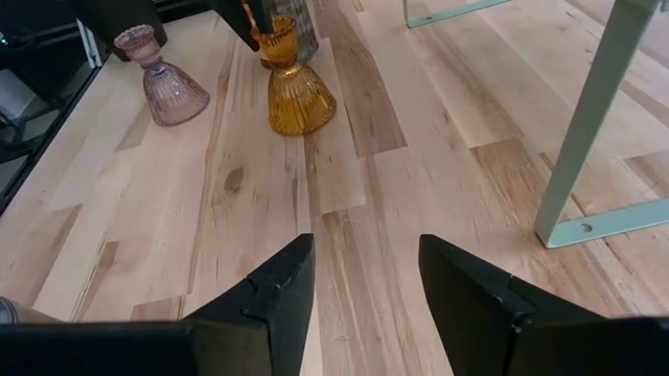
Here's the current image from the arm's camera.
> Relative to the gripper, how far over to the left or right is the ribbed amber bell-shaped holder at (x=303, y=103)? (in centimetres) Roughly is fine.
To line the gripper up with the ribbed amber bell-shaped holder at (x=303, y=103), it needs to move 5 cm to the left.
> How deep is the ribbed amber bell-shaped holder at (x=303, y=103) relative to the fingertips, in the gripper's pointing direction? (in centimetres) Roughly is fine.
Depth-wise, along the approach, the ribbed amber bell-shaped holder at (x=303, y=103) lies in front of the fingers by 22 cm.
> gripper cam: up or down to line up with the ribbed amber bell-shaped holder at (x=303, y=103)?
To aim directly at the ribbed amber bell-shaped holder at (x=303, y=103), the end effector must shift, in its own camera frame, up.
